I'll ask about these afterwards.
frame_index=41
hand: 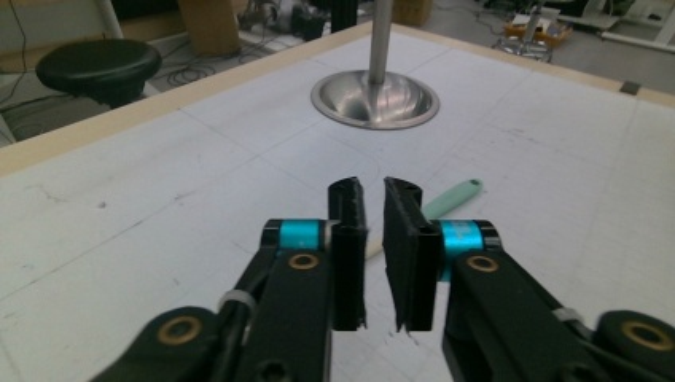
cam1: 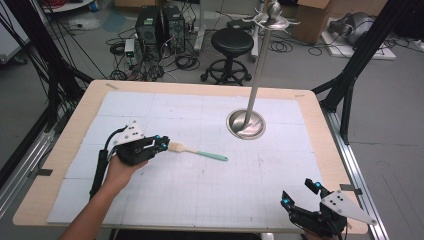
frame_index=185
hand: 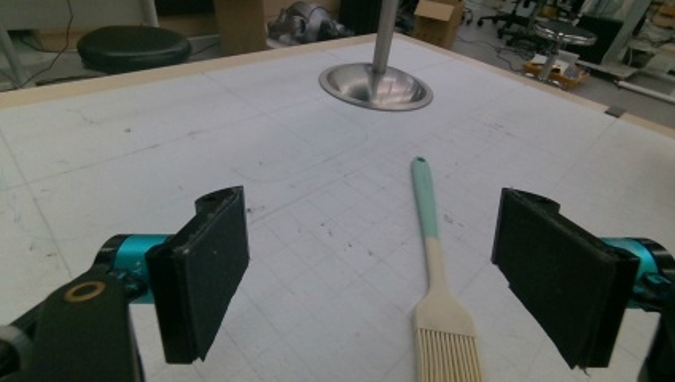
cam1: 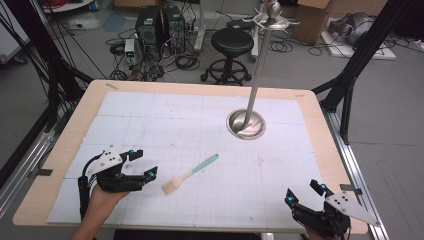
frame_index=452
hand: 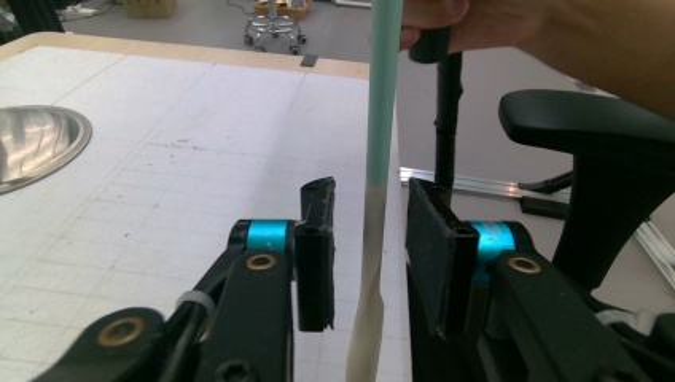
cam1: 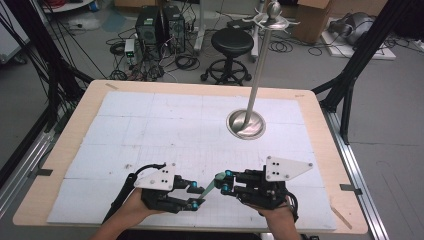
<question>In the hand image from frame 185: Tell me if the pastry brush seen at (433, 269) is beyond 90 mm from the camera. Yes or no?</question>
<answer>yes</answer>
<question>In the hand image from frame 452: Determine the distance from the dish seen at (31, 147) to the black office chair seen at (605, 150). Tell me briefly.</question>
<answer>About 504 mm apart.</answer>
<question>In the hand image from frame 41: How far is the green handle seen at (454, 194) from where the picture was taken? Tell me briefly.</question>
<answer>Close to 277 mm.</answer>
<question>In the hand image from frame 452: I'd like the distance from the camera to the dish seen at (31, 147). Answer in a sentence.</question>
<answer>The dish seen at (31, 147) sits about 303 mm away.</answer>
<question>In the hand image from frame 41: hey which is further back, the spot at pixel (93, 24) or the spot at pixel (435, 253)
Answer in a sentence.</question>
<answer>The spot at pixel (93, 24) is the more distant one.</answer>
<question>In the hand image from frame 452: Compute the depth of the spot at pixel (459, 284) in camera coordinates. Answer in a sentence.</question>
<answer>I'd say 75 mm.</answer>
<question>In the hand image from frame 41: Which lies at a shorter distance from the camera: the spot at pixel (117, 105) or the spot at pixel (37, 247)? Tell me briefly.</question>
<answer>the spot at pixel (37, 247)</answer>
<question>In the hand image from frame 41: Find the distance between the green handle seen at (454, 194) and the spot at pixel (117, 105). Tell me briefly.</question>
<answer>Straight line: 1075 mm.</answer>
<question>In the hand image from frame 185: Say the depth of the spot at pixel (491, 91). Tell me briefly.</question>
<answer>About 490 mm from the camera.</answer>
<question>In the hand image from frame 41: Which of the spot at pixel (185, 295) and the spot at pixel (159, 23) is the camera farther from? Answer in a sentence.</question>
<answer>The spot at pixel (159, 23) is the more distant one.</answer>
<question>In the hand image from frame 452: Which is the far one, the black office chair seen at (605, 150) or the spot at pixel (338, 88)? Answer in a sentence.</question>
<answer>The spot at pixel (338, 88) is further.</answer>
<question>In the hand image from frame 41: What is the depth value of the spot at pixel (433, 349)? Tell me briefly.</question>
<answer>Estimated at 186 mm.</answer>
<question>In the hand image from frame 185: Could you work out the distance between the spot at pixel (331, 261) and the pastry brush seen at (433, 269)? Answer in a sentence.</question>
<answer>That's roughly 65 mm.</answer>
